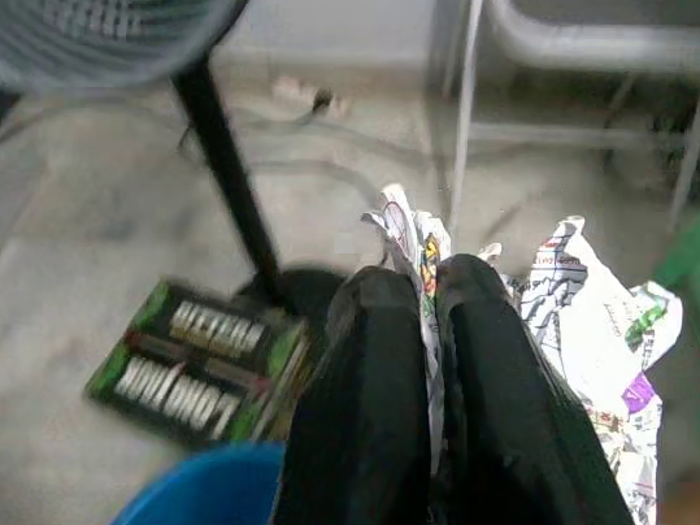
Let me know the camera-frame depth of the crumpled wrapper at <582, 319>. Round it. 4 inches.
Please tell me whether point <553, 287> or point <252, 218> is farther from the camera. Point <252, 218>.
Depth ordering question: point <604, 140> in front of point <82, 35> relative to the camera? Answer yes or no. No.
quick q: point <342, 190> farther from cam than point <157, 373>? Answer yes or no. Yes.
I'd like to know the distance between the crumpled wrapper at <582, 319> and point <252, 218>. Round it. 21 inches.
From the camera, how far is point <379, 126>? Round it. 42 inches.
